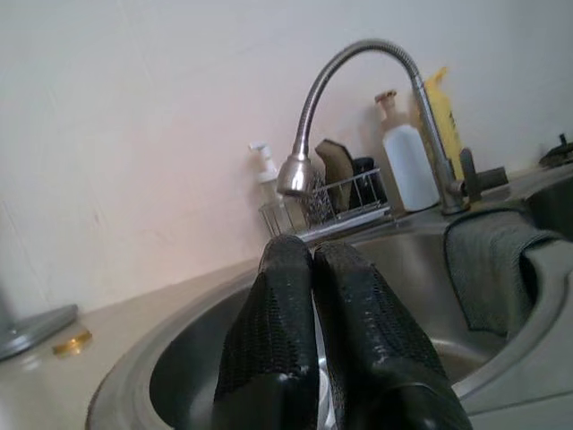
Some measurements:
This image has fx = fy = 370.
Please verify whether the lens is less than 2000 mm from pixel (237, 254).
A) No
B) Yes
B
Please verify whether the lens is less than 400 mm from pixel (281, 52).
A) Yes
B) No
B
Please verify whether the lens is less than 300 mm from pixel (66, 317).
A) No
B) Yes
A
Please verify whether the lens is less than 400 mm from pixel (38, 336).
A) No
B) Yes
A
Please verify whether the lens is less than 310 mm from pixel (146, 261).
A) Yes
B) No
B
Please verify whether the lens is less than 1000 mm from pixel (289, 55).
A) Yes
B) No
A
